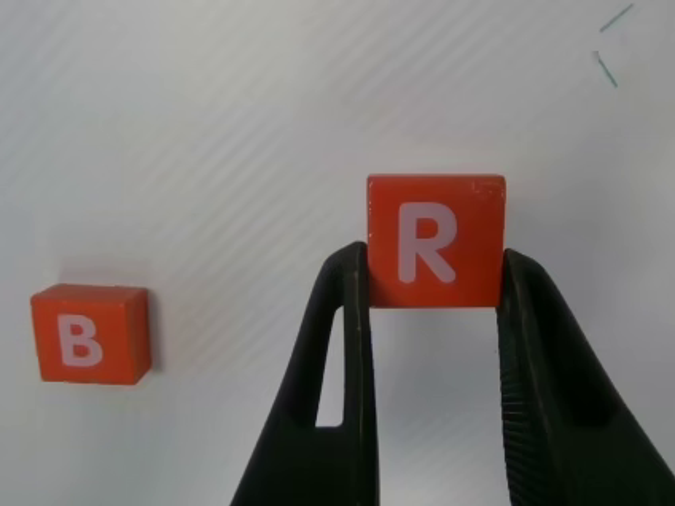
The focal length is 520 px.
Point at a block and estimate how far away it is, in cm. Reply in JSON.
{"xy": [435, 214], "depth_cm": 10.9}
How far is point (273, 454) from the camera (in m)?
0.076
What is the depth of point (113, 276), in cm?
16.9
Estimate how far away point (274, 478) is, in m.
0.072
